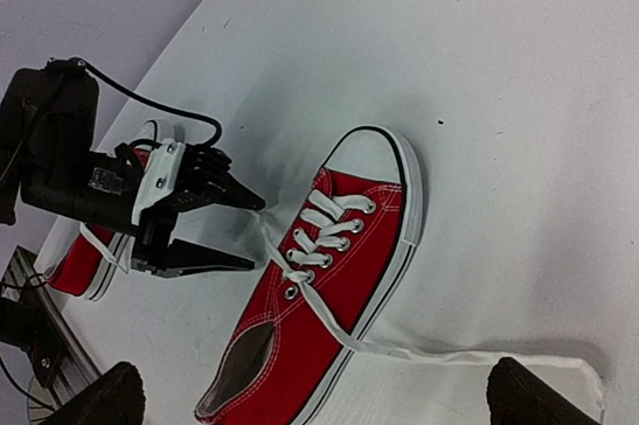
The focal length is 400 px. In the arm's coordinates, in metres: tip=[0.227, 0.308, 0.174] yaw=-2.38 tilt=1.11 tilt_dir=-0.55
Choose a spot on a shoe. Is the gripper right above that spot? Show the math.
Shoe: pixel (325, 288)
Spot straight below the gripper: (447, 397)
Error right in the image ≈ -0.060 m
Error up in the image ≈ 0.073 m
Image right, in the arm's axes = (cos(yaw), sin(yaw)) = (cos(-2.38), sin(-2.38)) = (-0.724, -0.690)
Image up, in the arm's axes = (-sin(yaw), cos(yaw)) = (0.690, -0.724)
Move = error right * image right + error up * image up = -0.060 * (-0.724, -0.690) + 0.073 * (0.690, -0.724) = (0.094, -0.011) m
Goal = tip + move = (0.227, 0.308) + (0.094, -0.011) = (0.321, 0.297) m
Length of the move = sqrt(0.094^2 + (-0.011)^2) = 0.095 m
Lined up (within 0.02 m)? 0.095 >= 0.02, so no
